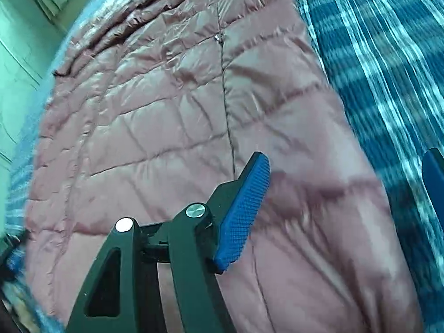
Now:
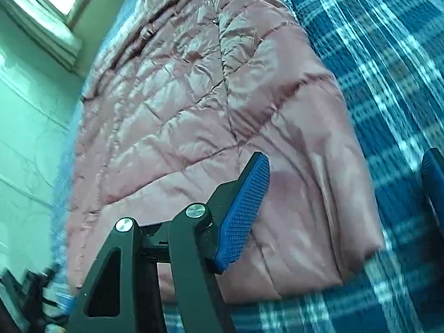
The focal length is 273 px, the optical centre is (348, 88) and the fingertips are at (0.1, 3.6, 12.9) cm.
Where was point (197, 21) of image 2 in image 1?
[195, 29]
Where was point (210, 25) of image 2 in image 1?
[210, 40]
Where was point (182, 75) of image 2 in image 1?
[170, 97]
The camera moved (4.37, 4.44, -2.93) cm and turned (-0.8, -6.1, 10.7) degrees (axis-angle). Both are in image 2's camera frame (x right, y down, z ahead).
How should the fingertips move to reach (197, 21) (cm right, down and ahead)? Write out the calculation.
Match in image 1: (195, 29)
Lens distortion: too large to triangulate
Estimated depth ≈ 27.6 cm
Right of the camera ≈ -17.6 cm
Down from the camera ≈ -7.8 cm
Offset = (right, down, depth) - fingertips = (-17.6, -7.8, 27.6) - (0.1, 3.6, 12.9) = (-17.7, -11.4, 14.7) cm
Is that point where the fingertips would close? no
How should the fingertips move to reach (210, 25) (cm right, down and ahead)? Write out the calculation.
Match in image 1: (210, 40)
Lens distortion: too large to triangulate
Estimated depth ≈ 25.2 cm
Right of the camera ≈ -14.4 cm
Down from the camera ≈ -6.6 cm
Offset = (right, down, depth) - fingertips = (-14.4, -6.6, 25.2) - (0.1, 3.6, 12.9) = (-14.5, -10.2, 12.3) cm
Is that point where the fingertips would close? no
